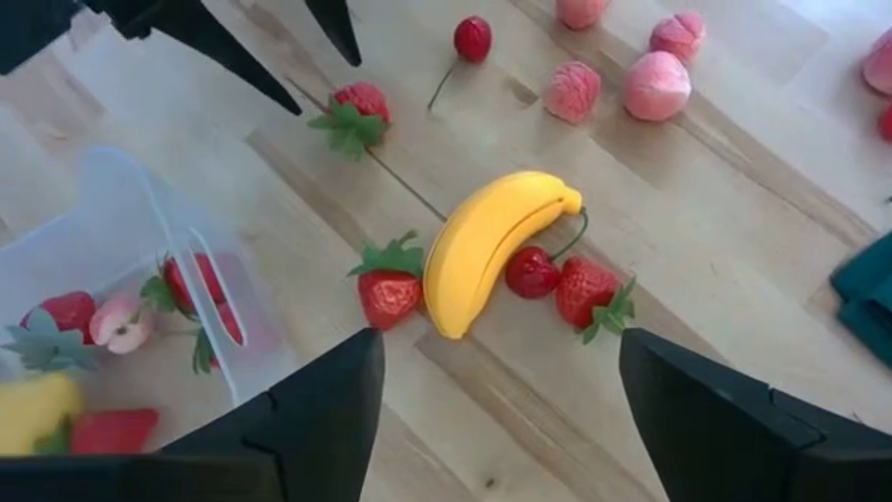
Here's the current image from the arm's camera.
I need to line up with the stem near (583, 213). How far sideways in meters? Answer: Right 0.047 m.
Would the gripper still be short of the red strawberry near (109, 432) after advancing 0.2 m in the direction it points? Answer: No.
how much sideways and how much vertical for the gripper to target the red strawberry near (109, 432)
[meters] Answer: Left 0.191 m and down 0.105 m.
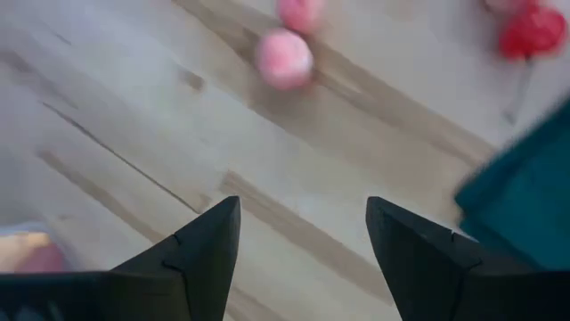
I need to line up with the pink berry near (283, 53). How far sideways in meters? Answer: Left 0.011 m.
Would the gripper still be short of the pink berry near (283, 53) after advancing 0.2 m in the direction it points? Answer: No.
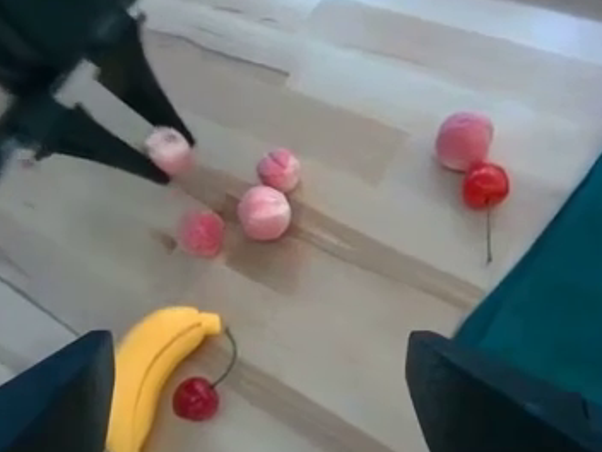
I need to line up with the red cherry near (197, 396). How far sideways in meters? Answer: Left 0.026 m.
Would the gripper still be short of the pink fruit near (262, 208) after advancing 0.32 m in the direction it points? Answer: No.
